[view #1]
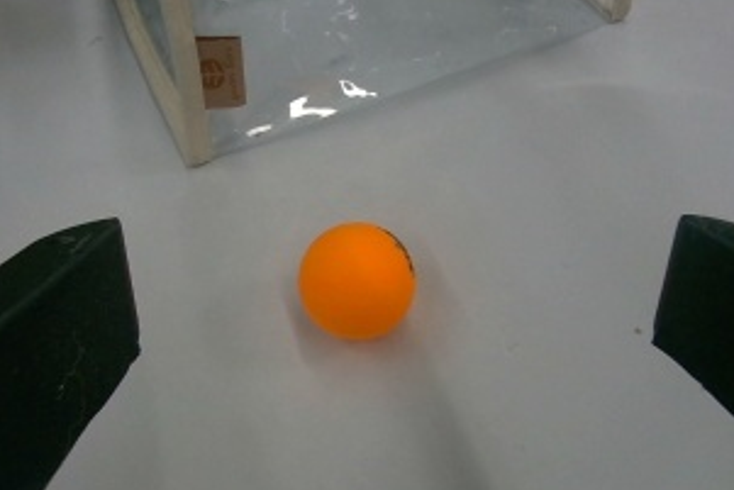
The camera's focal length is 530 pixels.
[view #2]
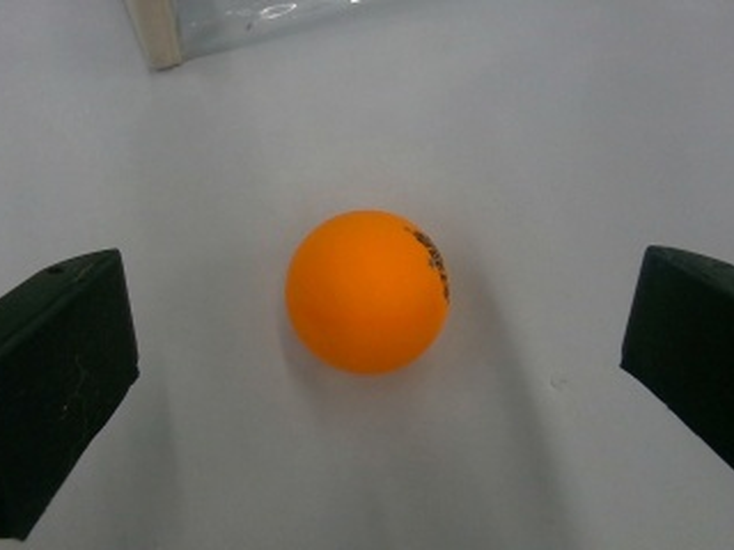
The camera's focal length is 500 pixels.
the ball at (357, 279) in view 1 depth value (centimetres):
16.7
